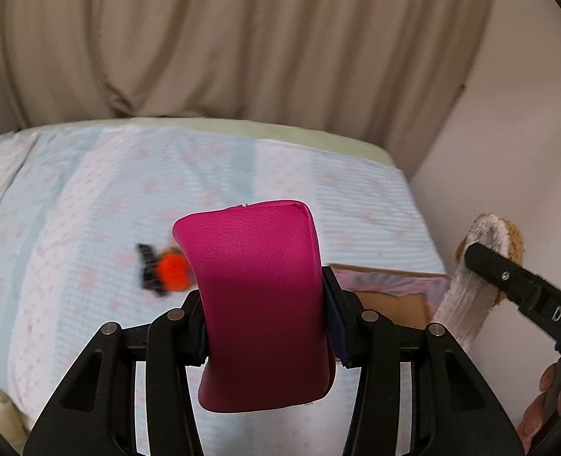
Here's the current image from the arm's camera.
Checking: how far is point (170, 63) from my camera right now? It's about 549 mm away.
How much larger is the depth of point (460, 198) than that of point (311, 345)? Point (460, 198) sits 587 mm further back.
Where along the depth axis is point (102, 225), counting from the camera? 450 mm or so.
Please verify whether the lens is less than 50 mm from point (243, 217). Return a boolean. false
I'd like to know the distance between point (102, 225) and point (363, 38). Around 936 mm.
Find the depth of point (363, 38). Its depth is about 523 mm.
Work out how far point (460, 198) is from point (153, 149). Best guess: 1097 mm.
